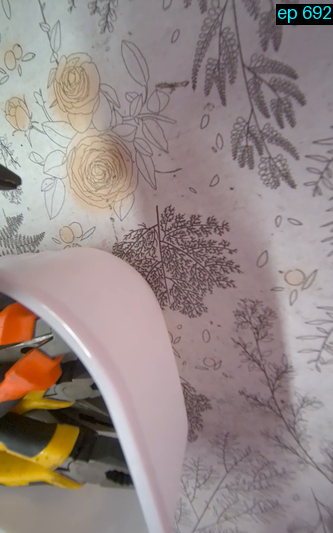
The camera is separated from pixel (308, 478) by 14.3 cm.
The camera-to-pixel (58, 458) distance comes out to 13.2 cm.
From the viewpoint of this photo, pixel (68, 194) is 12.6 cm away.
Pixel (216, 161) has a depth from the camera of 9.9 cm.
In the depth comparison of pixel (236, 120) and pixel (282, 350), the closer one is pixel (236, 120).
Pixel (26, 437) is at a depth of 13.3 cm.
